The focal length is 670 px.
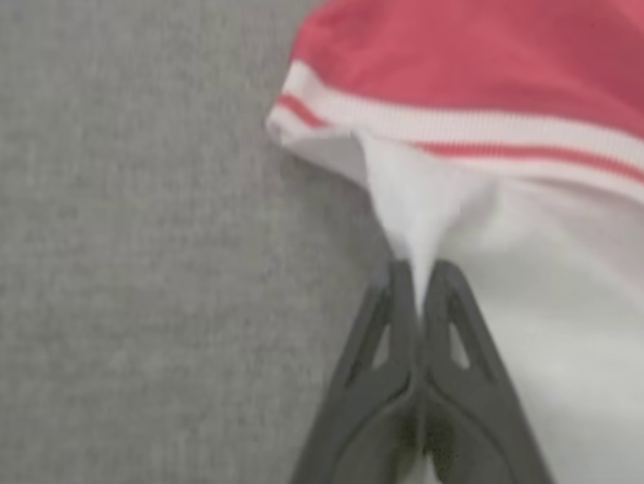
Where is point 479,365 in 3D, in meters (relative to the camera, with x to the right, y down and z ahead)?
(0.020, 0.016, 0.085)

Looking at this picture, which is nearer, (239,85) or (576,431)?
(576,431)

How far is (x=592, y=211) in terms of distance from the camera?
0.416 ft

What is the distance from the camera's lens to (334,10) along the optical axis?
0.482 feet

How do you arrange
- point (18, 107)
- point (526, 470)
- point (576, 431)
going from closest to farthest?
1. point (526, 470)
2. point (576, 431)
3. point (18, 107)

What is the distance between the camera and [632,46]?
0.14 m

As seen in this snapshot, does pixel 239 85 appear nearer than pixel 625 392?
No

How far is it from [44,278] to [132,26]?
0.07 metres

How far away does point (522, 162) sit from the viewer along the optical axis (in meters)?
0.13

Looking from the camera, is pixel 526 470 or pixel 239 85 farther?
pixel 239 85

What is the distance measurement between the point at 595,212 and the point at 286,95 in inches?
2.63

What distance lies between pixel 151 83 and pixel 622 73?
10.2 cm

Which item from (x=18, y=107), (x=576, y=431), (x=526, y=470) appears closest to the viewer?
(x=526, y=470)

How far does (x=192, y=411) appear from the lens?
0.12m

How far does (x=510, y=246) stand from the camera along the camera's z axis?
121mm

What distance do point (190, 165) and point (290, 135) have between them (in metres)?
0.02

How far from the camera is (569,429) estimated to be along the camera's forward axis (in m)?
0.12

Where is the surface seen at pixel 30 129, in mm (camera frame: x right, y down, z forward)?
(-56, -22, 138)

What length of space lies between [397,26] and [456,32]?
13 millimetres

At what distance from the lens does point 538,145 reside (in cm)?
13.1

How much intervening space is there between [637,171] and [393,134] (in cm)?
5.0

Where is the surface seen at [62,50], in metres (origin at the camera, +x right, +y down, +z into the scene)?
(-0.055, -0.041, 0.150)

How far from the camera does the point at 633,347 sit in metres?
0.12
